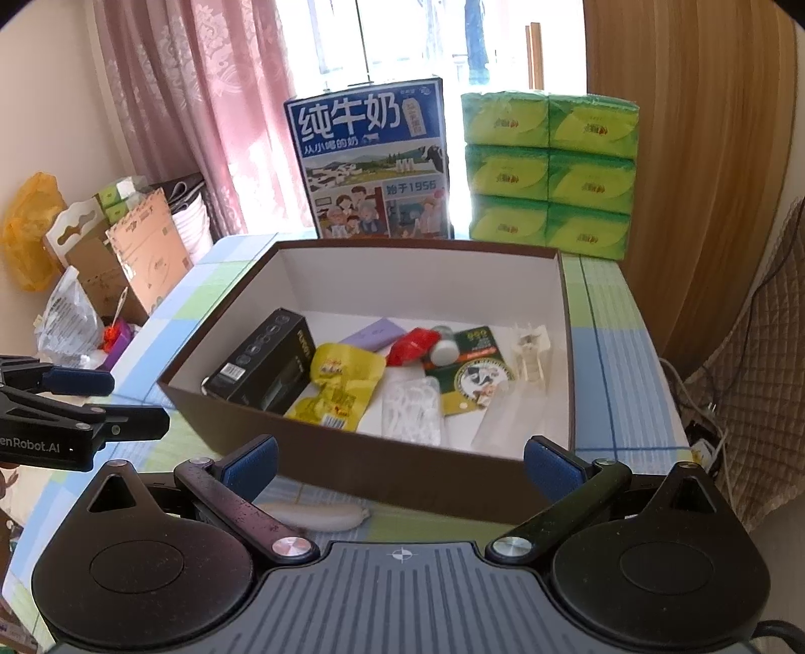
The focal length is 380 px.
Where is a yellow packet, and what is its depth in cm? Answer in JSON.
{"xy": [347, 373], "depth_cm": 39.8}
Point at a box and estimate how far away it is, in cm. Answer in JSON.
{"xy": [266, 373], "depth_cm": 35.8}
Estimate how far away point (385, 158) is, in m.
0.505
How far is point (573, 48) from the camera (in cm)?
43.8
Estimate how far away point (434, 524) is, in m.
0.294
